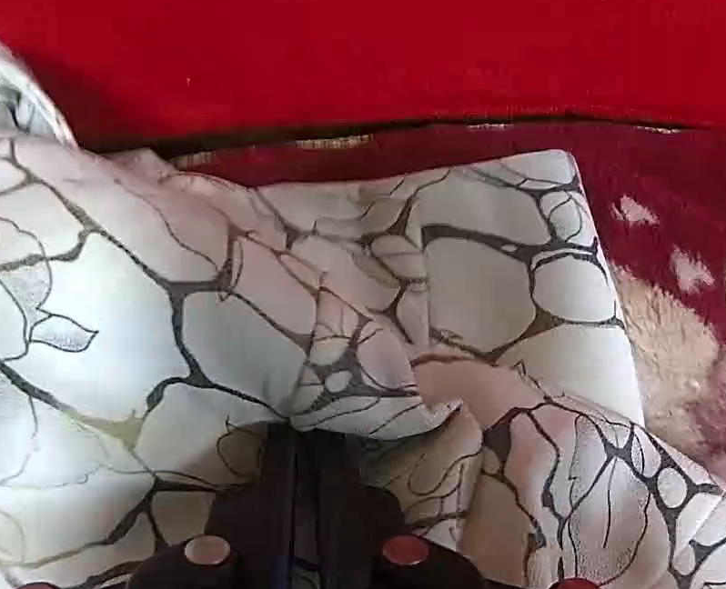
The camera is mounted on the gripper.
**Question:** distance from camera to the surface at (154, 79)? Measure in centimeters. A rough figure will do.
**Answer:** About 22 centimeters

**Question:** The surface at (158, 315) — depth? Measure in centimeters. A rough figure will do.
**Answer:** About 11 centimeters

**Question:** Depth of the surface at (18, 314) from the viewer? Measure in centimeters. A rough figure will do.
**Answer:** About 11 centimeters

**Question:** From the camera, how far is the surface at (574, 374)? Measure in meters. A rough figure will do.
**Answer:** About 0.16 meters

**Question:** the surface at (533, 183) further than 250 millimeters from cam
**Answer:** No

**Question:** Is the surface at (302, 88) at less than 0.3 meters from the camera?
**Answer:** Yes

